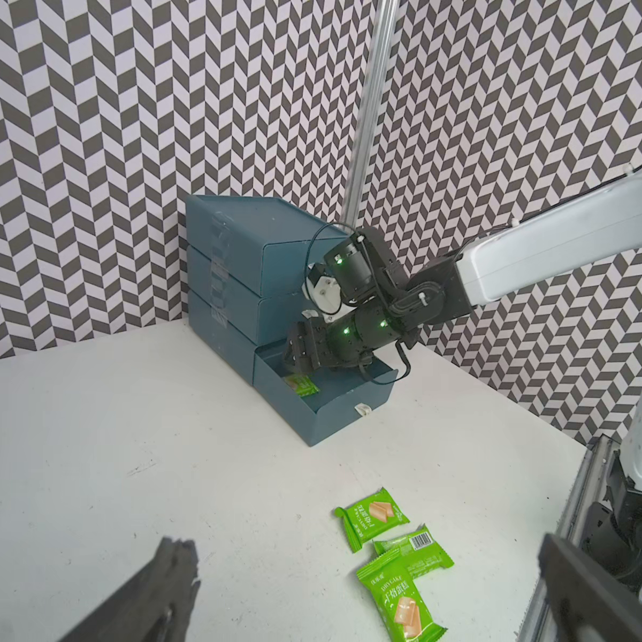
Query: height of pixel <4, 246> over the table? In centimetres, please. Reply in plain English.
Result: Relative to the table, the height of pixel <4, 246> is 15 cm.
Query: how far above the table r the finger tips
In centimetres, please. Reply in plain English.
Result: The tool tip's height over the table is 29 cm.
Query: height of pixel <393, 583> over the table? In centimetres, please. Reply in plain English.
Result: Pixel <393, 583> is 2 cm above the table.
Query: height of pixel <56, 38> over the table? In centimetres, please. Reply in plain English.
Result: Measured up from the table, pixel <56, 38> is at 38 cm.
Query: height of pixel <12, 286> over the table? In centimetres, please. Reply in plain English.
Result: Measured up from the table, pixel <12, 286> is at 10 cm.
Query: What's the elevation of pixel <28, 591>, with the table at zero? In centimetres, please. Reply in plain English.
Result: Measured up from the table, pixel <28, 591> is at 0 cm.
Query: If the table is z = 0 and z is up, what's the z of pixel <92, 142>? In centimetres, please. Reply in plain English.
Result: Relative to the table, the height of pixel <92, 142> is 28 cm.
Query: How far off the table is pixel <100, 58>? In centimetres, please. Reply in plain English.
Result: Measured up from the table, pixel <100, 58> is at 37 cm.
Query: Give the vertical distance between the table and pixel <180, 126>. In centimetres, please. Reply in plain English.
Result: Relative to the table, the height of pixel <180, 126> is 31 cm.
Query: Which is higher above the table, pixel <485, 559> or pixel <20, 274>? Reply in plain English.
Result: Of pixel <485, 559> and pixel <20, 274>, pixel <20, 274> is higher.
